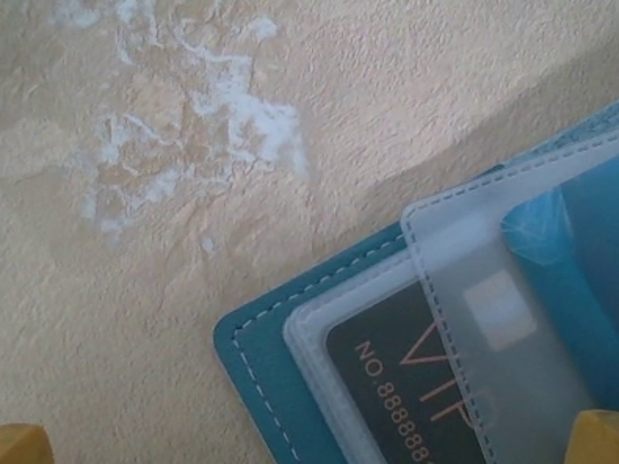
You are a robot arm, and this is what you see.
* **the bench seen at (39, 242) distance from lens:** 4.3 inches
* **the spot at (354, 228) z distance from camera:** 4.2 inches
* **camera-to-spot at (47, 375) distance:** 4.2 inches
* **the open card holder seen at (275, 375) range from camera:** 4.0 inches
